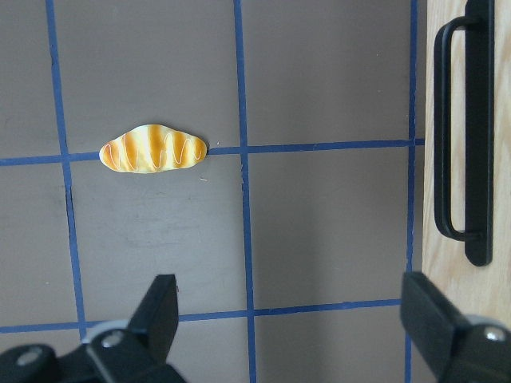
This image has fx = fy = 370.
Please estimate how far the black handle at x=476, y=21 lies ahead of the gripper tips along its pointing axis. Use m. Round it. 0.16 meters
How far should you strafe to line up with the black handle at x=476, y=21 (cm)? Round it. 15 centimeters right
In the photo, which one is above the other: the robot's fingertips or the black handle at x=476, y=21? the black handle at x=476, y=21
